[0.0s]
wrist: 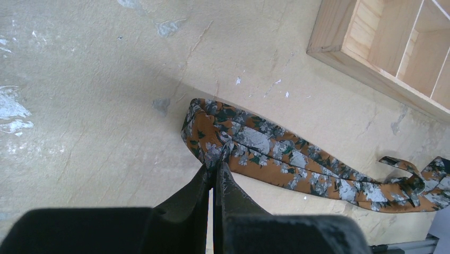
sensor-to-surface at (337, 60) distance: 26.8 cm
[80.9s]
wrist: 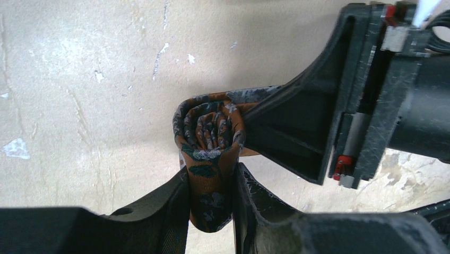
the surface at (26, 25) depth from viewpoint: 15.1 cm
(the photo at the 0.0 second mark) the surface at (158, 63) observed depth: 20.5 cm
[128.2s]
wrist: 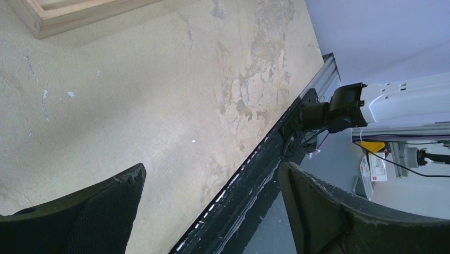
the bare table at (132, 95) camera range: 28.3 cm
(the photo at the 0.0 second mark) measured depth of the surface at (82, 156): 19.5 cm
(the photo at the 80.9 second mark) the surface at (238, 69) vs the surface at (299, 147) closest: The surface at (299, 147)
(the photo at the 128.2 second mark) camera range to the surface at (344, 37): 66.6 cm
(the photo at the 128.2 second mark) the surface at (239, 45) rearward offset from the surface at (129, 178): 30.2 cm
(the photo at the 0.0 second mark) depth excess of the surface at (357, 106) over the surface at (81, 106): 16.2 cm
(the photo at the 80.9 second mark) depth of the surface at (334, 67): 11.3 cm
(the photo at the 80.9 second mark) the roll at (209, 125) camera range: 15.2 cm
